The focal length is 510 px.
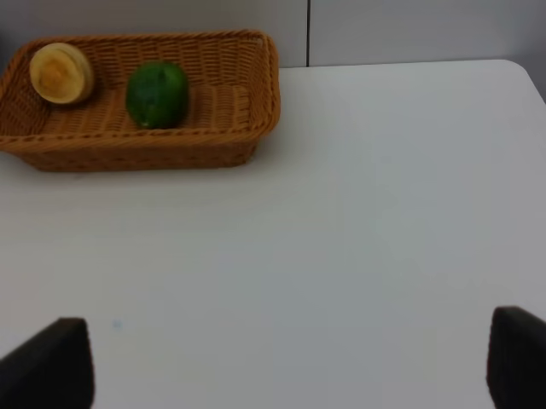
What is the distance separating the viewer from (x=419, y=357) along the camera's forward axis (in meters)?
0.395

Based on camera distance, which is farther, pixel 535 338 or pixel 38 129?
pixel 38 129

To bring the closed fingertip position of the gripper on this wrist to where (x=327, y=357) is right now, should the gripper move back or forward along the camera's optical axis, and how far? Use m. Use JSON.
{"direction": "forward", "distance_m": 0.277}

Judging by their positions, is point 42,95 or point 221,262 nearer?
point 221,262

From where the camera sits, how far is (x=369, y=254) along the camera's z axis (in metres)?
0.465

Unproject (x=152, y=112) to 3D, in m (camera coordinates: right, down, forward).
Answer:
(-0.125, -0.100, 0.541)

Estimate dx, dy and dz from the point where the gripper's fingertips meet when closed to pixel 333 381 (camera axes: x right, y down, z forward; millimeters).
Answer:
(42, 98, 264)

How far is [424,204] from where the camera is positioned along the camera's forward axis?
1.657 feet

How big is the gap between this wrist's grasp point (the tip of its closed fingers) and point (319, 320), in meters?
0.308

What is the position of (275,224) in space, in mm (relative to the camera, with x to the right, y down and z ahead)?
(4, 16, 493)

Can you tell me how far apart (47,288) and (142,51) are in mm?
311

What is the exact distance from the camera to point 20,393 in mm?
90

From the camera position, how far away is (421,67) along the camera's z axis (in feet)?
2.208

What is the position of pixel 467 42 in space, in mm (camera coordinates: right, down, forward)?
(251, -212, 662)

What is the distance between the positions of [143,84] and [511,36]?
46.1cm

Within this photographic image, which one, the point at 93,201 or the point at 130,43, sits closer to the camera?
the point at 93,201

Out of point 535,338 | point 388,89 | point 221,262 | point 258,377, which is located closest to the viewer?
point 535,338

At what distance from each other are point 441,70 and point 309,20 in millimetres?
183

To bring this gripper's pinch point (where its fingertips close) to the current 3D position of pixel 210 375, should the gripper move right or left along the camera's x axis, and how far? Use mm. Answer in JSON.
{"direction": "left", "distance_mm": 51}

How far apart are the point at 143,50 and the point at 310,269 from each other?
1.142 feet

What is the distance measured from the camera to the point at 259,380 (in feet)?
1.267

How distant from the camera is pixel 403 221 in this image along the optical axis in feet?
1.611

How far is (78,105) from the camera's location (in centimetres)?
62.8

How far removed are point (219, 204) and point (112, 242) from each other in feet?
0.353

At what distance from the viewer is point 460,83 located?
64.8 centimetres

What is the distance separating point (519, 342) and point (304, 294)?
33.7 cm

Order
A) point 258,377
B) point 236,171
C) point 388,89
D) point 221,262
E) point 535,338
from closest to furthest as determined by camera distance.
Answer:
point 535,338
point 258,377
point 221,262
point 236,171
point 388,89
